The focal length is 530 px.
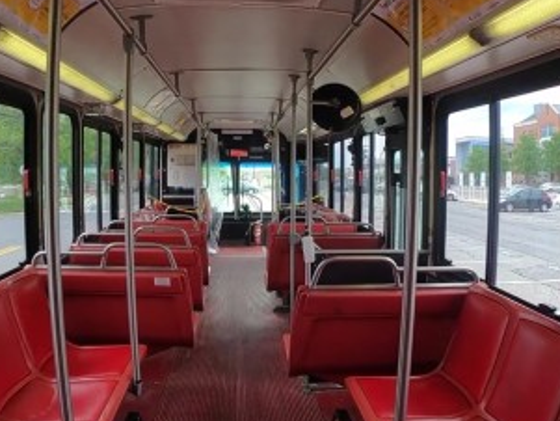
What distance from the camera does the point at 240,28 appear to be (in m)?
3.76

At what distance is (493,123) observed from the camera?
4.49m

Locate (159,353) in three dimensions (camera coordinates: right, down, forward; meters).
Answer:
(-0.98, 1.16, 4.40)

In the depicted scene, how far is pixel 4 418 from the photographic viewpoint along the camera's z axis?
2681mm

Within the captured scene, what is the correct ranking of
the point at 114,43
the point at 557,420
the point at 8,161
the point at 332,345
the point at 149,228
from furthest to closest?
the point at 149,228, the point at 8,161, the point at 114,43, the point at 332,345, the point at 557,420

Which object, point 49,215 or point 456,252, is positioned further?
point 456,252

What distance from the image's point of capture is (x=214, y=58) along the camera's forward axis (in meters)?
4.72

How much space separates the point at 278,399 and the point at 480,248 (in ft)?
7.65

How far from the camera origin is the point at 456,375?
9.98ft

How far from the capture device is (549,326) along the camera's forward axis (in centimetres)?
240

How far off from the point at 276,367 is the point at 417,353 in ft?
5.07

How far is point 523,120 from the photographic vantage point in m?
4.18

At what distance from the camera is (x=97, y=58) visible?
14.2 feet

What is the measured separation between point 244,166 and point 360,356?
33.2ft

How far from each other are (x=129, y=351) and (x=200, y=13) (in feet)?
7.35

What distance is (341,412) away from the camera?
2.82 meters

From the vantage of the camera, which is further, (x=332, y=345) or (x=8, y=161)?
(x=8, y=161)

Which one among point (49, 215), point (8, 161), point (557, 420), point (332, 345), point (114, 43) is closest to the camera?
point (49, 215)

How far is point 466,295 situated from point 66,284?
2710 mm

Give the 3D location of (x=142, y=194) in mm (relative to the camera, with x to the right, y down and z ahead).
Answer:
(-2908, -332, 11488)

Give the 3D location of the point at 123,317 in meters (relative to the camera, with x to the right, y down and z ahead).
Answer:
(-1.10, 0.76, 3.82)

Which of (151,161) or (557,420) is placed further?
(151,161)

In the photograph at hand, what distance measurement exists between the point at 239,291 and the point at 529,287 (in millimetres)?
4255
